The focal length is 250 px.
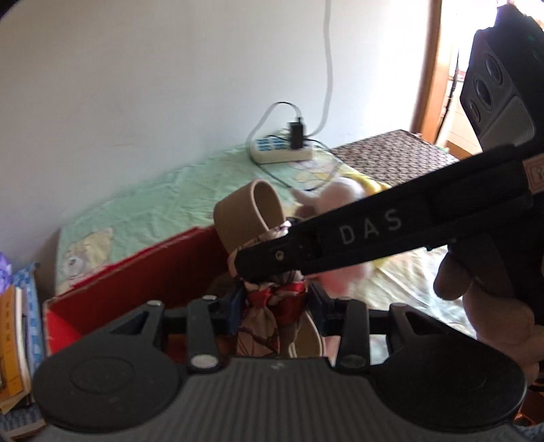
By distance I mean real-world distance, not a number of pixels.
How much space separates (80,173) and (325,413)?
0.620m

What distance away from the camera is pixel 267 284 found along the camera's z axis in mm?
124

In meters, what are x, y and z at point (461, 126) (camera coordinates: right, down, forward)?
(1.454, -0.801, 1.515)

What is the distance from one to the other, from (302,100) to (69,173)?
2.176ft

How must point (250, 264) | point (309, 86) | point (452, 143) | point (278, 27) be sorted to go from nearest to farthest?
point (250, 264) → point (278, 27) → point (309, 86) → point (452, 143)

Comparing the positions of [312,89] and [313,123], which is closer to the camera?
[312,89]

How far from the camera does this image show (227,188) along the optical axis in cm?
53.2

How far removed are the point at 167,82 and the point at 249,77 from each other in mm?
210

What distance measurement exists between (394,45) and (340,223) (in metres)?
1.090

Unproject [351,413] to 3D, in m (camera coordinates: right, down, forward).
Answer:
(0.016, 0.040, 0.042)

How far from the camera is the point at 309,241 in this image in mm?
100

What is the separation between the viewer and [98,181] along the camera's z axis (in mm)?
469

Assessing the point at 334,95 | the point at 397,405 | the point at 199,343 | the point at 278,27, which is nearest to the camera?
the point at 397,405

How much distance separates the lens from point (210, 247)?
0.972ft

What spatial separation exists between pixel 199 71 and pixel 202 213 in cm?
32.7

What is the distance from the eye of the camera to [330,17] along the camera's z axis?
54.8 centimetres

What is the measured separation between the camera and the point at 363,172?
0.792 m

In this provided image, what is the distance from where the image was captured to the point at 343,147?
3.006ft

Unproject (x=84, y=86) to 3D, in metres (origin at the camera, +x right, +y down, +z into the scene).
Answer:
(-0.393, -0.282, 0.332)

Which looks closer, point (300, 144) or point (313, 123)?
point (300, 144)

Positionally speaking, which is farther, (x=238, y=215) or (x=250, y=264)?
(x=238, y=215)

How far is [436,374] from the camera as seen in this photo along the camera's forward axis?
0.161 ft

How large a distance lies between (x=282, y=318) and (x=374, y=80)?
99.5cm
